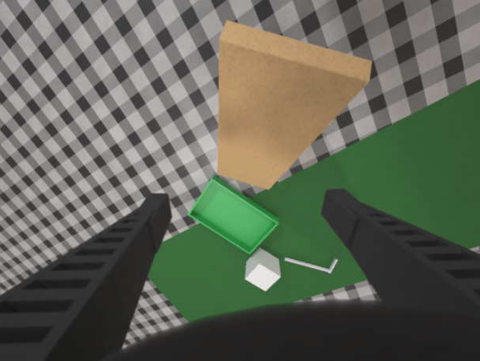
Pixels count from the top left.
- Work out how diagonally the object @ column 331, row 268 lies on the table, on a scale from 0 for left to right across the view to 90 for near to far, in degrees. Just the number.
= 13
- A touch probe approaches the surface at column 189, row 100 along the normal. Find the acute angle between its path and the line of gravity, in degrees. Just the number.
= 0
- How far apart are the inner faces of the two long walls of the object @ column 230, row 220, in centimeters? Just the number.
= 6.9
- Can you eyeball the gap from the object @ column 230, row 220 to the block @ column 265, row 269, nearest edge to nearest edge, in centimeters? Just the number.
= 1.1
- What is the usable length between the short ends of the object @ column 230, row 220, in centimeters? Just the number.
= 11.4
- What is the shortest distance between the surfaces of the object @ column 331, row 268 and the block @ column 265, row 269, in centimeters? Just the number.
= 0.9
